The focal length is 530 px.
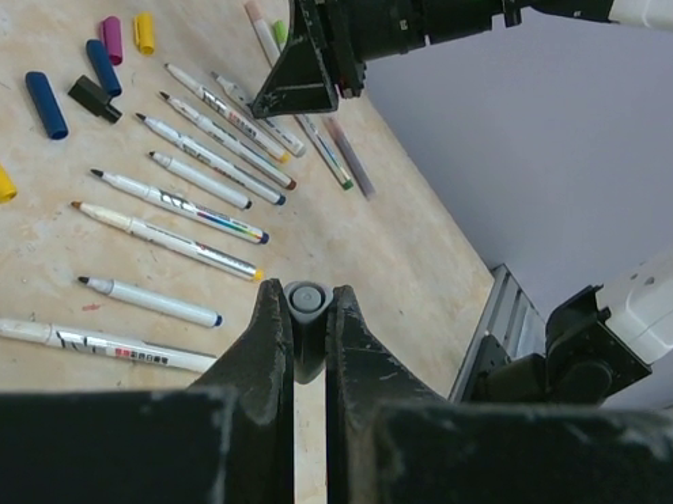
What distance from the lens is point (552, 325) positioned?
492 millimetres

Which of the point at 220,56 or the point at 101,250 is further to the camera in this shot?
the point at 220,56

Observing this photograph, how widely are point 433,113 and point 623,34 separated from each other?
252 mm

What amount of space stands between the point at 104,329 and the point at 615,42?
0.679 meters

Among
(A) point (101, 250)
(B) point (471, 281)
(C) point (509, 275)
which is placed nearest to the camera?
(A) point (101, 250)

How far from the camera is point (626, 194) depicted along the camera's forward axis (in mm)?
714

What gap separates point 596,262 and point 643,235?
7.2 centimetres

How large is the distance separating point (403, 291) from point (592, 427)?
1.647 feet

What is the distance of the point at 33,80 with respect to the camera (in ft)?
0.970

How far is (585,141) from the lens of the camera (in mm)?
711

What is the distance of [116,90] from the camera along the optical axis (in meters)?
0.347

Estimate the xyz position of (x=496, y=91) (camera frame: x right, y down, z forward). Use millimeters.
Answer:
(220, -221, 730)

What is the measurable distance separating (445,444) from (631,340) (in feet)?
1.527

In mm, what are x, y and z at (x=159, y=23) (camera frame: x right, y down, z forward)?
(-152, -196, 440)

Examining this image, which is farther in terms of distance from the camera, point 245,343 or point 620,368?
point 620,368

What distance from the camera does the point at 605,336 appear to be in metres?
0.439

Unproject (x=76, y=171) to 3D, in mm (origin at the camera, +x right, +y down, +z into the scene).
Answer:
(-151, -47, 300)

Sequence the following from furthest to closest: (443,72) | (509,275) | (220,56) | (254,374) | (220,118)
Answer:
(509,275) > (443,72) > (220,56) > (220,118) > (254,374)

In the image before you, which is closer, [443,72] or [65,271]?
[65,271]

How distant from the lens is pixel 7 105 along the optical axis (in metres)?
0.284

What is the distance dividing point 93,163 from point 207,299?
10.8 centimetres

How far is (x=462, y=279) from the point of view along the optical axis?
66.4 centimetres

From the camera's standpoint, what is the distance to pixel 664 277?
1.386 ft
